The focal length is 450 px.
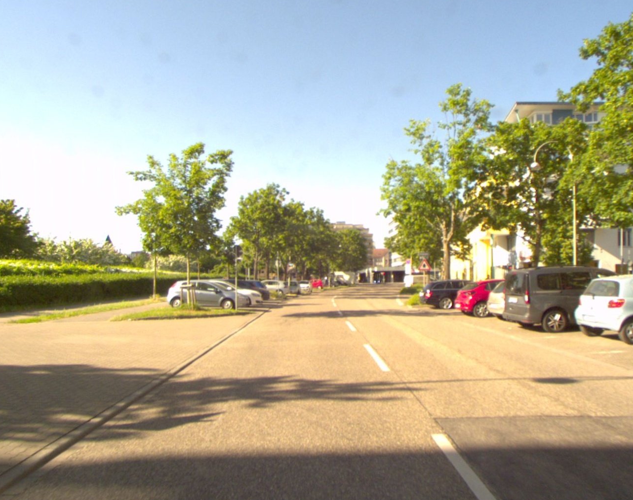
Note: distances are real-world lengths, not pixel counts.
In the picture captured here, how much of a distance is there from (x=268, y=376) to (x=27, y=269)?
26.0 meters

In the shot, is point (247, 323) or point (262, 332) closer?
point (262, 332)

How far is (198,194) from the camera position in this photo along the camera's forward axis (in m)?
19.9

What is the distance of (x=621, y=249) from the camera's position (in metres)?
46.7

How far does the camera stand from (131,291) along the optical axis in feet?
104

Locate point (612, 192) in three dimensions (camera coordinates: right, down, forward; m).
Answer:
(11.75, -2.24, 18.20)

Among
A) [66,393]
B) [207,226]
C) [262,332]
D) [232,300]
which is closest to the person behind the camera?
[66,393]

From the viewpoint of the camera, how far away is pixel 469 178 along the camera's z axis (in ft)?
85.1

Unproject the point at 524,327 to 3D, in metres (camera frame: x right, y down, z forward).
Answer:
(5.64, 2.13, 12.12)

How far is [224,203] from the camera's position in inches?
848

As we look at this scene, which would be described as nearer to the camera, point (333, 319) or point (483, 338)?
point (483, 338)

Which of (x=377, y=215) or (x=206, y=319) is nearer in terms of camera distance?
(x=206, y=319)

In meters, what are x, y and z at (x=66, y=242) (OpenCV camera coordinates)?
(-30.51, -0.83, 54.83)

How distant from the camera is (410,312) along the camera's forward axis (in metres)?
23.8

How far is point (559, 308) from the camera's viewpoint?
11.9 metres

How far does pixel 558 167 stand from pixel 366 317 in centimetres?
1439

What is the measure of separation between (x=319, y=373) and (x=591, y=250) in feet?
134

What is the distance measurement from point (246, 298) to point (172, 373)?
14120 millimetres

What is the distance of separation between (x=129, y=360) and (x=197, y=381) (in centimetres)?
244

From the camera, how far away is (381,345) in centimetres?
1172

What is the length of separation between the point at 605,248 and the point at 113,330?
48825mm

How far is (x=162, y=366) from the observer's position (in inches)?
346

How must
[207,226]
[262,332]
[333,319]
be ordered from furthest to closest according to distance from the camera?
[333,319] > [207,226] > [262,332]
